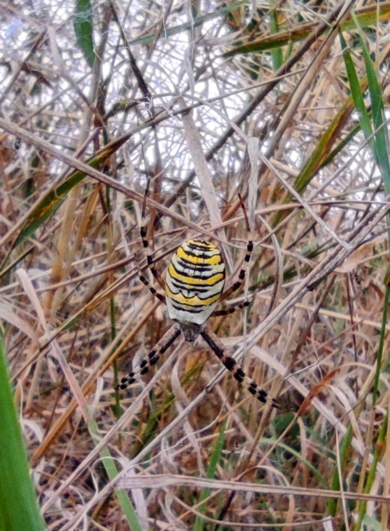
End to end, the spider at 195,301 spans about 4.2 cm.
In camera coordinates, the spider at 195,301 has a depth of 11.6 cm.
